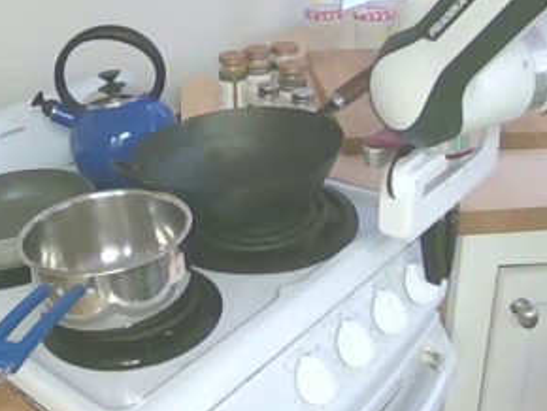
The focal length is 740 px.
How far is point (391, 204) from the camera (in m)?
0.725
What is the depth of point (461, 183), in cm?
78.6
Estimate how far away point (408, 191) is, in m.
0.711
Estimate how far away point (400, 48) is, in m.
0.606
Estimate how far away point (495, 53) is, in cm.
53.9
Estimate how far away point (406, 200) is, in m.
0.713
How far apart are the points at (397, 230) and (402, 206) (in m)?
0.028
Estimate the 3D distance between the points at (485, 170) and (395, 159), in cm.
17.7
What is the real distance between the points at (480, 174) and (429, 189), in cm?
11.0
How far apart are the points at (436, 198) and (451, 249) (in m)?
0.100
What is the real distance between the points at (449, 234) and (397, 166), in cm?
15.1
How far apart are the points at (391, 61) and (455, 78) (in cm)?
6.4
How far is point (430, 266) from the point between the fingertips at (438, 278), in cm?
2.2
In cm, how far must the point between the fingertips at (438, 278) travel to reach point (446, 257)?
3.6
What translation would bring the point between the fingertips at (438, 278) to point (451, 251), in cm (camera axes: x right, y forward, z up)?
0.9, -1.6, 3.2
